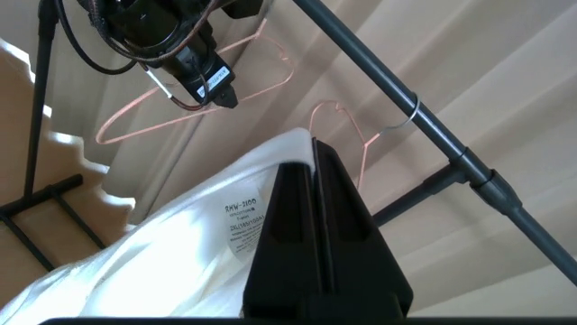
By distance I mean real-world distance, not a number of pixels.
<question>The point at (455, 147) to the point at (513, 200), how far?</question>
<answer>8.4 centimetres.</answer>
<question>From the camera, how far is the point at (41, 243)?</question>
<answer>96.0 centimetres.</answer>
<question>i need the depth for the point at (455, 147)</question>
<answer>32.0 centimetres.</answer>
